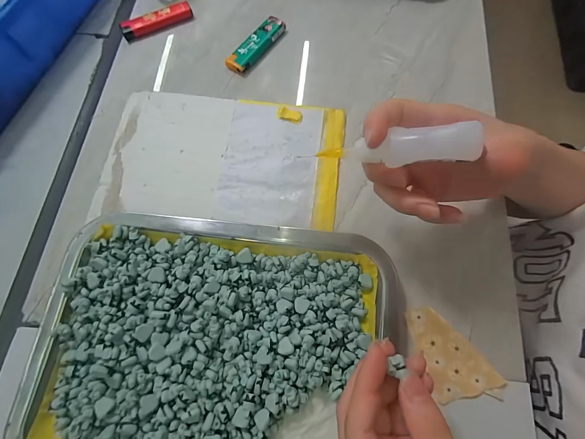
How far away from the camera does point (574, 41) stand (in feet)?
4.320

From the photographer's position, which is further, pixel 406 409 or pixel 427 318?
pixel 427 318

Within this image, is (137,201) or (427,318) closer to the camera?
(427,318)

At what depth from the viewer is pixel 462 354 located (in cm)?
23.6

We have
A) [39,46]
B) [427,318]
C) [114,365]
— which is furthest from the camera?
[39,46]

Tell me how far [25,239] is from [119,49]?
8.66 inches

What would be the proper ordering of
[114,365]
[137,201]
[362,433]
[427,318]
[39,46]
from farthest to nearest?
1. [39,46]
2. [137,201]
3. [427,318]
4. [114,365]
5. [362,433]

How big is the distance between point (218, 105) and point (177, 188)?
3.82 inches

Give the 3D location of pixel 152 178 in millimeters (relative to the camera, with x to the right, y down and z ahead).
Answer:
(-129, -38, 281)

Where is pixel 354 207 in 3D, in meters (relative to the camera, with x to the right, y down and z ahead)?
(0.056, -0.011, 0.274)

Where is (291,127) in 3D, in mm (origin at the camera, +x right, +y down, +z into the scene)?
(-1, -89, 296)

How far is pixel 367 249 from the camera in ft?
0.805

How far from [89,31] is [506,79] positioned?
92.17 inches

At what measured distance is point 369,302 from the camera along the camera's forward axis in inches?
9.49

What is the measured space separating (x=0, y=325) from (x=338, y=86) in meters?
0.369

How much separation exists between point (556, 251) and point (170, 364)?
1.164 feet

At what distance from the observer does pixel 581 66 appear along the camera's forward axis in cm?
128.3

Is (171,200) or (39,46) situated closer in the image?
(171,200)

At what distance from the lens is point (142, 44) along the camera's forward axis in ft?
1.105

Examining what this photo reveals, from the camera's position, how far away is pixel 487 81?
1.025ft

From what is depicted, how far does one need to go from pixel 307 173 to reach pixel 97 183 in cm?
19.3

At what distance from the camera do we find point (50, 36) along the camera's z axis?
31.5 cm

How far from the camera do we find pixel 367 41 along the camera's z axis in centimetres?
34.2
